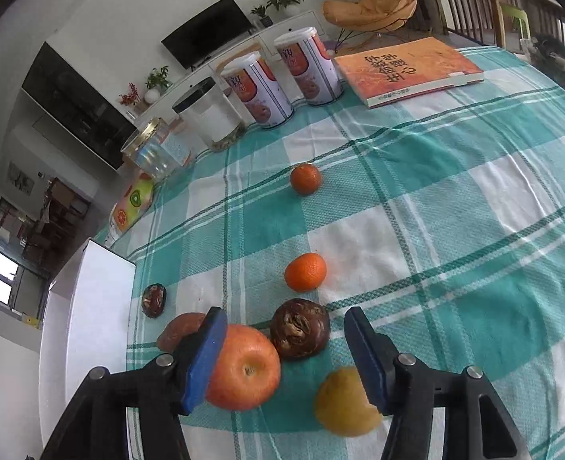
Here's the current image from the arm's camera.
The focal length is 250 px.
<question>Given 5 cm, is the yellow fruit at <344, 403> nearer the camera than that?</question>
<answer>no</answer>
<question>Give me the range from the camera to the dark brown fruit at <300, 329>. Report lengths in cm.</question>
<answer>roughly 16 cm</answer>
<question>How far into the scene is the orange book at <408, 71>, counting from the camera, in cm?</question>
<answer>roughly 26 cm</answer>
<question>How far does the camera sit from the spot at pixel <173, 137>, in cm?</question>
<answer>roughly 39 cm</answer>
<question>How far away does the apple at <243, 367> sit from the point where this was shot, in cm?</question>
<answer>roughly 14 cm</answer>
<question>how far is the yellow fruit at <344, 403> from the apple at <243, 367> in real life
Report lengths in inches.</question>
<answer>roughly 3 in</answer>
